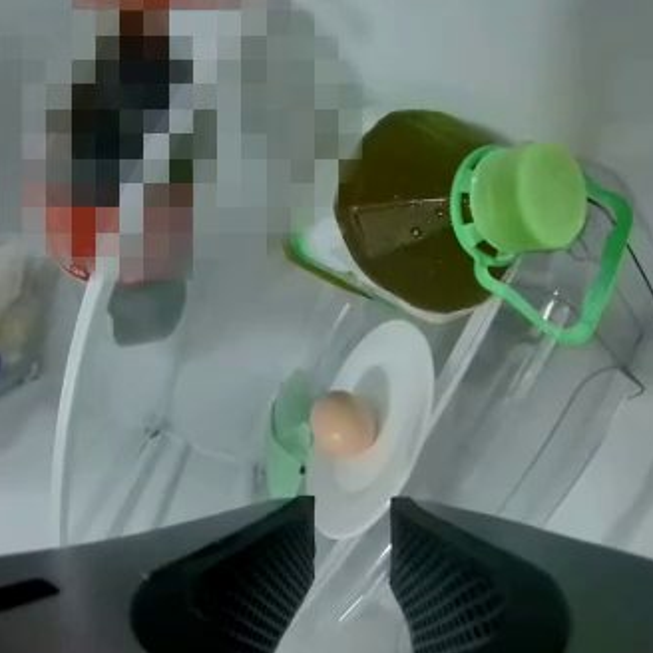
In the real world, how wide is the egg at pixel 343,423?
0.043 m.
Which is closer to where the photo was taken from, the green-capped bottle at pixel 458,216 or the egg at pixel 343,423?
The green-capped bottle.
Estimate depth: the plate at pixel 399,381.
0.184 m.
